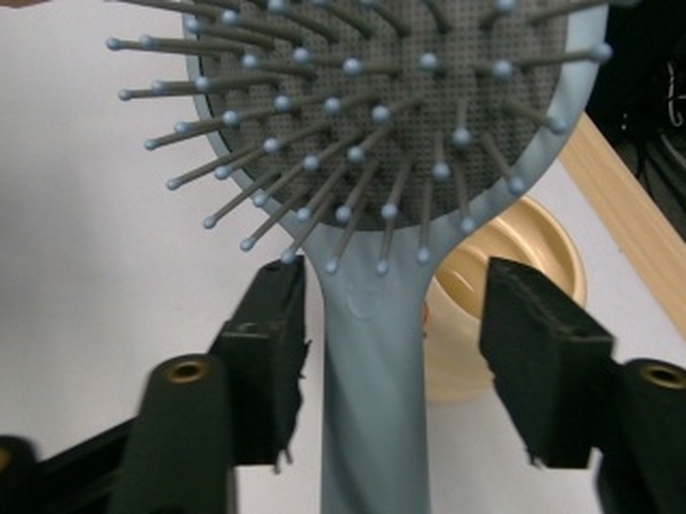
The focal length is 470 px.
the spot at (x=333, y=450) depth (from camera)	94 millimeters
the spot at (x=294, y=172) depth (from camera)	85 millimeters
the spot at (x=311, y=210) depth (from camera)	84 millimeters
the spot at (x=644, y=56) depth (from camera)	1171 millimeters
